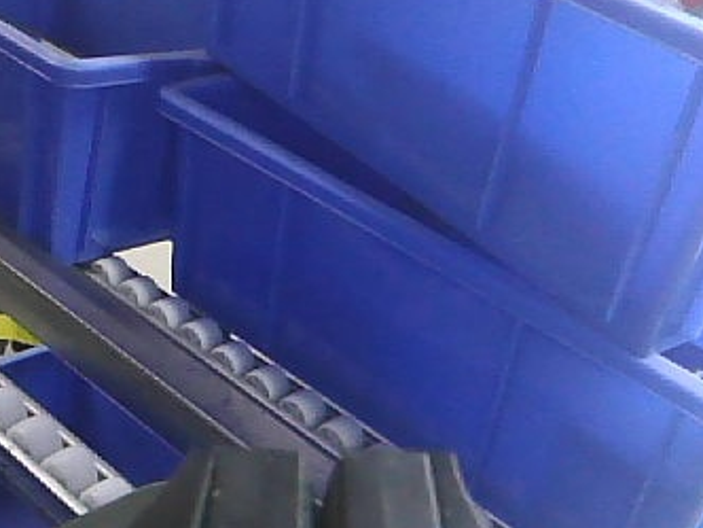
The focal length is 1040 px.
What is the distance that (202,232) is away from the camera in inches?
31.06

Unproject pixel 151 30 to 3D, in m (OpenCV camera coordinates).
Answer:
(-0.206, -0.239, 1.072)

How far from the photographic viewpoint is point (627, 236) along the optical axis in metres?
0.567

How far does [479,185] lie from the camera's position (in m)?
0.629

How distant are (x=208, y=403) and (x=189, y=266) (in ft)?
0.511

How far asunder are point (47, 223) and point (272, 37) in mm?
229

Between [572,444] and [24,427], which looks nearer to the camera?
[572,444]

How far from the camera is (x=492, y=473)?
0.682 meters

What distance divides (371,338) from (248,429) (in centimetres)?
10.3

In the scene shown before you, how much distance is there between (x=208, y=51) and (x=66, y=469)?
328 millimetres

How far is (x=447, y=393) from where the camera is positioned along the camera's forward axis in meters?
0.675

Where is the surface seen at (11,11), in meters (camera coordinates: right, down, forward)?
(-0.376, -0.279, 1.152)

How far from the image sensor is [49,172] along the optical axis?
75.8 cm

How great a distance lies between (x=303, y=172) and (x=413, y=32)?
12.2cm

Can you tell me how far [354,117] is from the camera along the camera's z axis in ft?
2.274

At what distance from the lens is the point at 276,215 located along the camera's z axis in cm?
72.5

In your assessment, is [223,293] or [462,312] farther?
[223,293]

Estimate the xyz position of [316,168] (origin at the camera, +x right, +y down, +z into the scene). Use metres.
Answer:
(-0.023, -0.063, 0.696)

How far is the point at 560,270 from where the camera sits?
600 mm

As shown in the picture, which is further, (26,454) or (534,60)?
(26,454)

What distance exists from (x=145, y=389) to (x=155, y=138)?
21.2 cm
